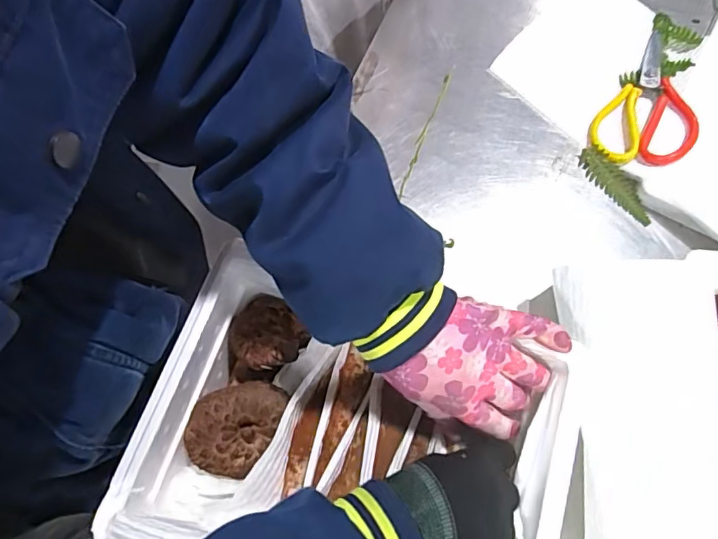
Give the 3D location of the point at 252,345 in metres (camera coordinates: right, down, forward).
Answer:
(-0.082, 0.060, 0.407)

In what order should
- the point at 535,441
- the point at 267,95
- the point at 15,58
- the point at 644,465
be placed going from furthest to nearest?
the point at 644,465
the point at 535,441
the point at 267,95
the point at 15,58

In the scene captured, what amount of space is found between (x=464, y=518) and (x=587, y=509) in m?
0.185

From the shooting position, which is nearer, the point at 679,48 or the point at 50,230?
the point at 50,230

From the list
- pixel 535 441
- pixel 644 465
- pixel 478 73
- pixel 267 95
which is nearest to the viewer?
pixel 267 95

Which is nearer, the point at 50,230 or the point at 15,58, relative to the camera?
the point at 15,58

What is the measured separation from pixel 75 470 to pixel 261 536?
155mm

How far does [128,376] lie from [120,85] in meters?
0.199

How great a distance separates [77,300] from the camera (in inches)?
12.06

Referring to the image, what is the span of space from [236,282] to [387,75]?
33.1 centimetres

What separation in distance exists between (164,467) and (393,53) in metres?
0.502

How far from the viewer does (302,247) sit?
300 mm

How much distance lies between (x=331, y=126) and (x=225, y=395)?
22.7cm

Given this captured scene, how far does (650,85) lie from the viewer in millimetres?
563

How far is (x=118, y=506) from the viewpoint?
1.160 feet

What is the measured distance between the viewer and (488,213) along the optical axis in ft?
1.782

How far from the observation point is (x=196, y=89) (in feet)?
0.903

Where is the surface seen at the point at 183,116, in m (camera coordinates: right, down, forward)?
(-0.093, -0.082, 0.282)

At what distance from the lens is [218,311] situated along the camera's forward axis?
40.9 centimetres

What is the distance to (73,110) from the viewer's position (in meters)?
0.202

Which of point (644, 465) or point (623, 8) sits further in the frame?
point (623, 8)

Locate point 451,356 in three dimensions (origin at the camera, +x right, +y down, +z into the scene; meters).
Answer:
(0.062, 0.058, 0.337)

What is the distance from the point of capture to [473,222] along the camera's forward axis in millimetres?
540
